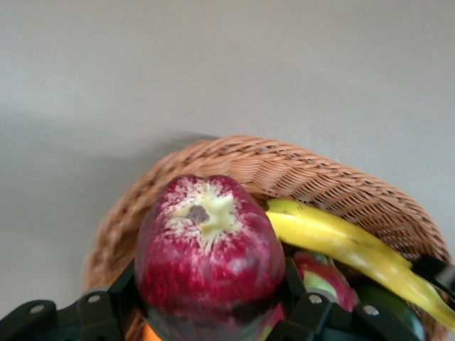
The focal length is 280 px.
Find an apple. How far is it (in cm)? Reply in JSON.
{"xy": [209, 263], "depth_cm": 9.5}
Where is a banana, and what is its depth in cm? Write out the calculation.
Position in the image: (301, 225)
Edge pixels: (268, 207), (439, 296)
Size in the image = sqrt((439 - 268)^2 + (296 - 207)^2) = 193 px
Physical size: about 15.1 cm
Distance = focal length * physical size / size in the image = 280 * 15.1 / 193 = 21.9 cm
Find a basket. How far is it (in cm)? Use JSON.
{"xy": [274, 168], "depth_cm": 21.6}
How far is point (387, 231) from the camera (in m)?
0.25
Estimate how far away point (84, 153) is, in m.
0.24
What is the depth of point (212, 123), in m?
0.26
